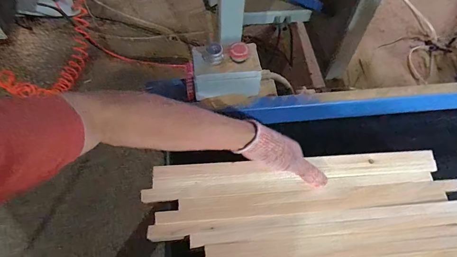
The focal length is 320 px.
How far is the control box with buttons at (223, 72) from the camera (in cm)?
60.0
